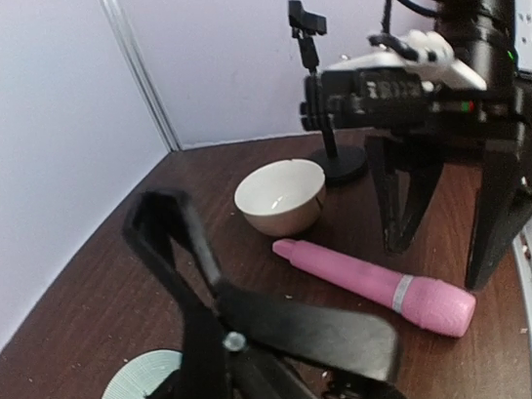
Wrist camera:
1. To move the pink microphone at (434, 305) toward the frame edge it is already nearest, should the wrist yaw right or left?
Left.
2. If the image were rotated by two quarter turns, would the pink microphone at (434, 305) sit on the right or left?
Left.
